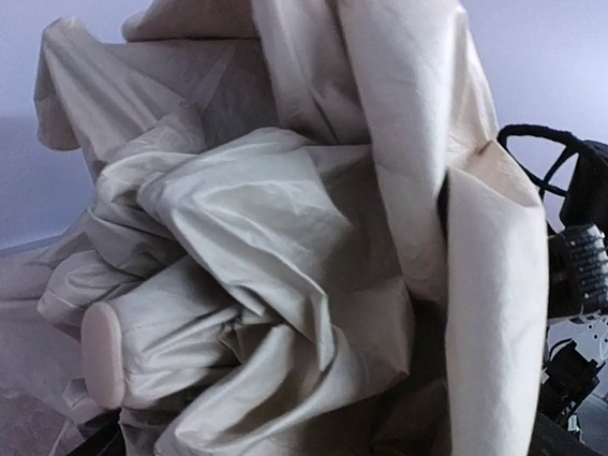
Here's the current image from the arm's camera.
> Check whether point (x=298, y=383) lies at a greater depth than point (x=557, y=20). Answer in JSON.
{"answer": false}
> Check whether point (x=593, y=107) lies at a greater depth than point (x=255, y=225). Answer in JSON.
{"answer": true}
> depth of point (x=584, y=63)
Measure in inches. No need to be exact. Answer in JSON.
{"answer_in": 21}
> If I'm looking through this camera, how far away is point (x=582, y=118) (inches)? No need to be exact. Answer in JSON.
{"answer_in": 23}
